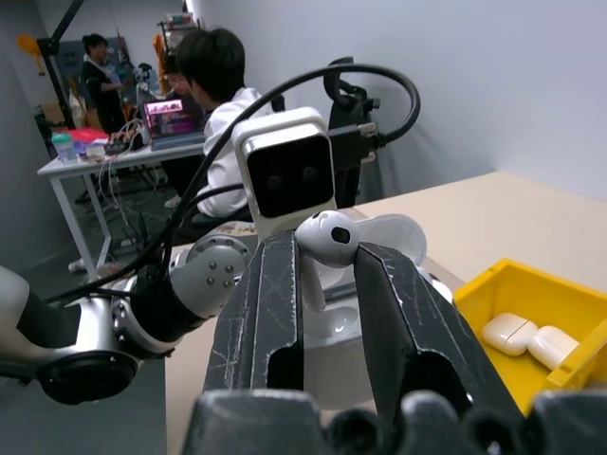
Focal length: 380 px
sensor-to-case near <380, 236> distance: 12.2 cm
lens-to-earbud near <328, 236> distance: 9.7 cm
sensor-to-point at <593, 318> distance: 34.6 cm
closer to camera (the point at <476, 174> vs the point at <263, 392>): the point at <263, 392>
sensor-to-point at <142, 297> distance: 27.5 cm
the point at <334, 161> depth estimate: 18.5 cm
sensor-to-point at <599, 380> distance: 32.1 cm
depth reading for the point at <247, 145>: 16.6 cm
